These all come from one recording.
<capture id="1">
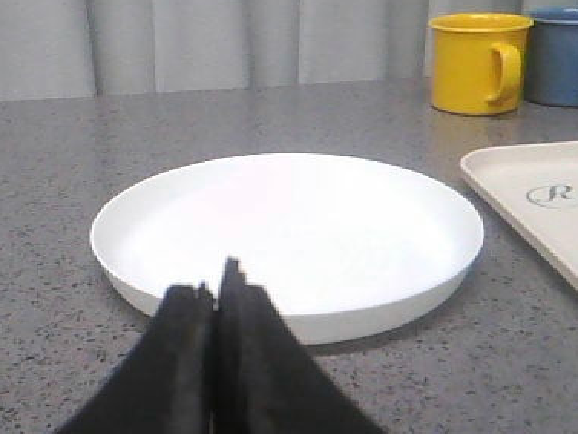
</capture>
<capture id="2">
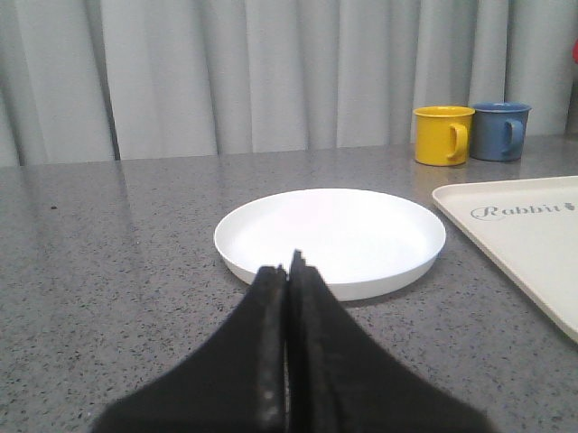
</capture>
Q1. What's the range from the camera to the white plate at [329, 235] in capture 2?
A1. Approximately 392 millimetres.

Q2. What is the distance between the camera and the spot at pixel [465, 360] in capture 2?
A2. Approximately 238 millimetres.

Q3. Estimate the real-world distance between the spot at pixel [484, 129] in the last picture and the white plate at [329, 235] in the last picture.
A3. Approximately 318 millimetres.

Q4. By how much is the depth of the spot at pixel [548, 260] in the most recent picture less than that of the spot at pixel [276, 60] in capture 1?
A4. 379 millimetres.

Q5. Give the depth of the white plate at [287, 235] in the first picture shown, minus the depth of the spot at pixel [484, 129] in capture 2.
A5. -192 millimetres.

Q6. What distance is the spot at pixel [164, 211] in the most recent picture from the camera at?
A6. Approximately 476 millimetres.

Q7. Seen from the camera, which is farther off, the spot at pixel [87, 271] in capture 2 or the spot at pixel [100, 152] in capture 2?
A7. The spot at pixel [100, 152] in capture 2.

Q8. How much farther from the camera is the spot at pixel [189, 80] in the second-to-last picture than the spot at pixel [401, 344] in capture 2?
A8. 438 millimetres.

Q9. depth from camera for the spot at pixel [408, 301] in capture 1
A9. Approximately 296 millimetres.

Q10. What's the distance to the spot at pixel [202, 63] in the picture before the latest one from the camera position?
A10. Approximately 686 millimetres.

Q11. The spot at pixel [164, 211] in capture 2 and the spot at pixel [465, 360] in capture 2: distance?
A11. Approximately 338 millimetres.

